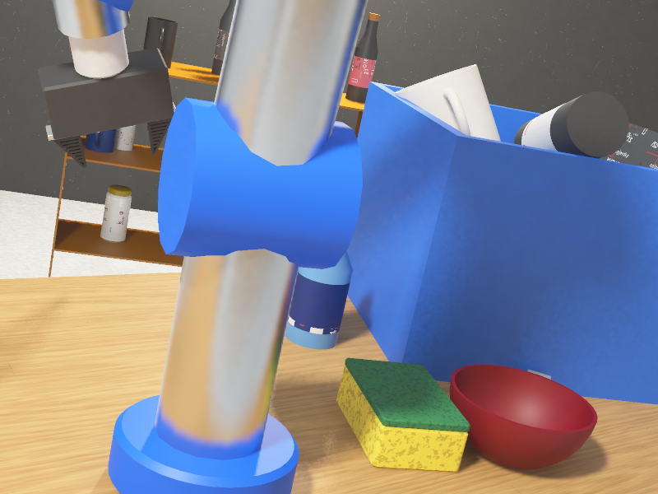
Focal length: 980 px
- In three-dimensional space, how far apart are the bowl @ 524,407 and the sponge @ 401,416, in centimetres?
= 15.4
- If I drew a straight line from pixel 285,279 to the bottle @ 319,305, how long would it be, in centimetres?
= 30.7
- is the sponge @ 401,416 nearer to camera compared to the bowl @ 524,407
Write 1 for yes and 0 for no.
= 1
- distance from camera to the bottle @ 319,305, in centimetres?
= 88.2
